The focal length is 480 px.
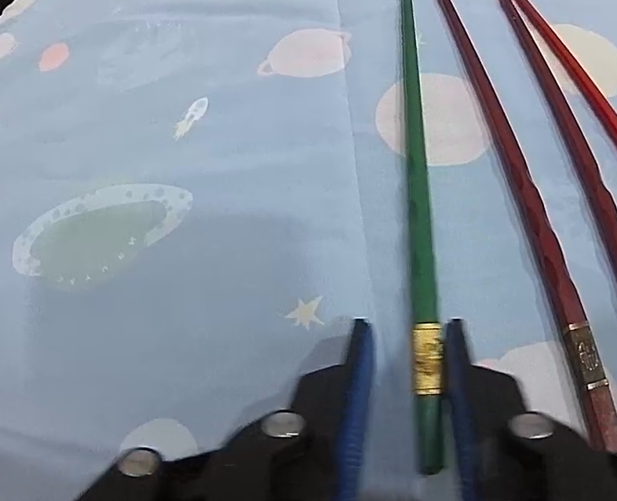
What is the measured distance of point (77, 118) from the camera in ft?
0.631

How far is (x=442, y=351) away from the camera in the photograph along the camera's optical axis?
0.393 feet

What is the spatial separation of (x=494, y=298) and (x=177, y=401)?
0.095 meters

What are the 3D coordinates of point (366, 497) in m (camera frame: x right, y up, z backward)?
(0.012, -0.063, -0.110)

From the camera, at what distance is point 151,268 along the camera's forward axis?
0.494 ft

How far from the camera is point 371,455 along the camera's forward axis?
116 millimetres

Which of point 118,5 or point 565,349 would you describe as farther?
point 118,5

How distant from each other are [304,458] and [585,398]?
0.266 feet

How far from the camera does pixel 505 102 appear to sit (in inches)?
6.66

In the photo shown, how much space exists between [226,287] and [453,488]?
8.5cm

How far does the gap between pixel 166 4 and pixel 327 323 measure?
199 mm

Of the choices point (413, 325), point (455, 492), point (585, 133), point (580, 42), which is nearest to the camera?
point (455, 492)

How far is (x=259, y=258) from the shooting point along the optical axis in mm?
148

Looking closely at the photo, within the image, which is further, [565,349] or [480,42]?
[480,42]

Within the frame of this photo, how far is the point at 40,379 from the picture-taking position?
13.5cm

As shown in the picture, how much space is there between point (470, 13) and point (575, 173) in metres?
0.103

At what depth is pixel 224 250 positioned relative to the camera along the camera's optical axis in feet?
0.495

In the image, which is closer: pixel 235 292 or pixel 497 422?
pixel 497 422

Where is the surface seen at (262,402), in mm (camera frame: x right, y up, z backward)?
(-13, -41, -126)

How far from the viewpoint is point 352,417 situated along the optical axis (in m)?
0.089

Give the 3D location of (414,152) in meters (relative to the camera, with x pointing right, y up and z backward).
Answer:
(0.036, 0.033, -0.160)

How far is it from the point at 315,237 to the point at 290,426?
7.6 cm

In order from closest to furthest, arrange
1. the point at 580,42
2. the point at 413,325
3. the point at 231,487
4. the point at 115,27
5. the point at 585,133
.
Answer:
the point at 231,487 < the point at 413,325 < the point at 585,133 < the point at 580,42 < the point at 115,27
